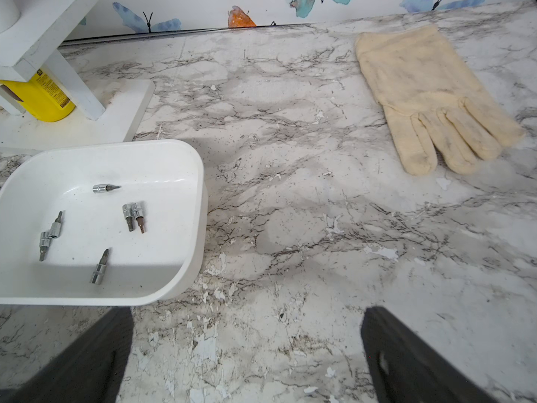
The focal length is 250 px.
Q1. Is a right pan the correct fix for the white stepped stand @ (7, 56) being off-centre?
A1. no

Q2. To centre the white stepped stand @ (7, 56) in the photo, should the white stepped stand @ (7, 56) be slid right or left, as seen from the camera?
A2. right

